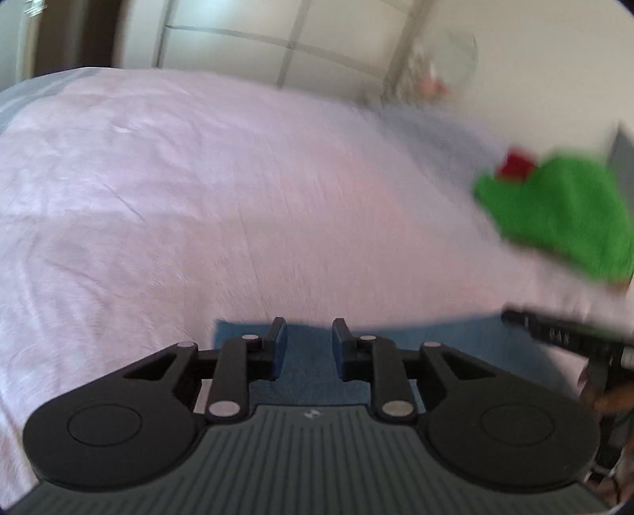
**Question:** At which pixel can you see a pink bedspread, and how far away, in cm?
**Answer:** [238, 197], 38cm

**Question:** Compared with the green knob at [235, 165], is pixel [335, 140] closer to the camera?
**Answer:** I don't see the green knob anywhere in the frame.

